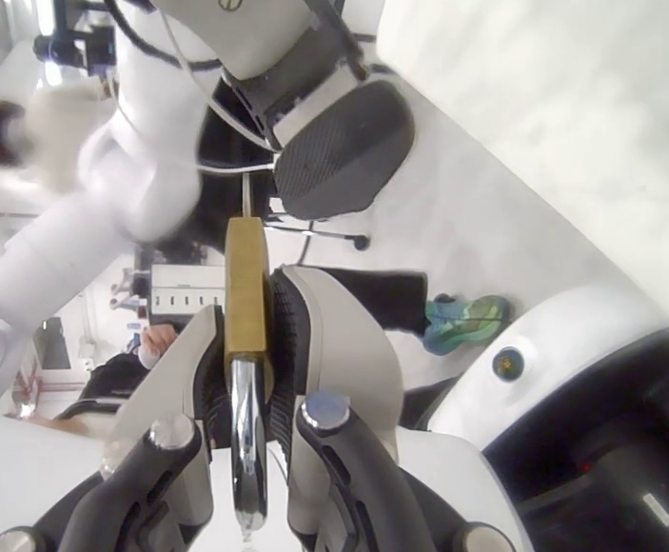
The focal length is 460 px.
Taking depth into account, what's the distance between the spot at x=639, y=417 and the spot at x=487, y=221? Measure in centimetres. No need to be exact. 73
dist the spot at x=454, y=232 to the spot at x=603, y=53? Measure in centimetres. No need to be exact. 115
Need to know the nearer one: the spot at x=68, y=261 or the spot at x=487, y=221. spot at x=68, y=261
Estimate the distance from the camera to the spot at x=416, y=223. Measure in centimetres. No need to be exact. 161
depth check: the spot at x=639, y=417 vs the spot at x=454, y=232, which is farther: spot at x=454, y=232
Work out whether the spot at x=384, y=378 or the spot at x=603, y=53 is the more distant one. spot at x=603, y=53
